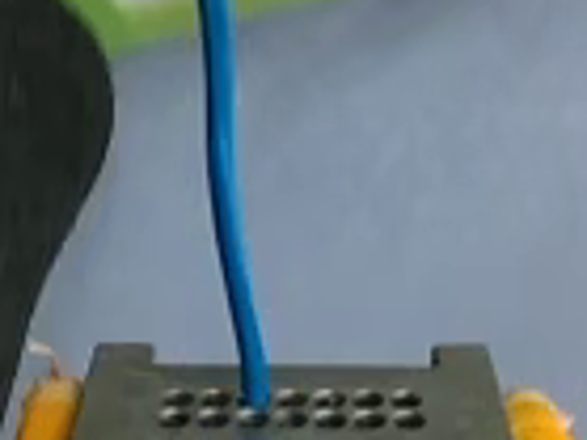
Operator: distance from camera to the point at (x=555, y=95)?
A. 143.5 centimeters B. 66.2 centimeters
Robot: B
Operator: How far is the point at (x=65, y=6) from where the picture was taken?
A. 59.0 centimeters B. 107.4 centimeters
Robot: A
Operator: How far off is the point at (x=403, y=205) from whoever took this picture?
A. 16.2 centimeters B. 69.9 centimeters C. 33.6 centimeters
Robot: B
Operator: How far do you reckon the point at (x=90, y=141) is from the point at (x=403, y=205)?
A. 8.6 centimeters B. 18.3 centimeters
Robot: B
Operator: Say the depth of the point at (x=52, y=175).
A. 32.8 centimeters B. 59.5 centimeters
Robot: B
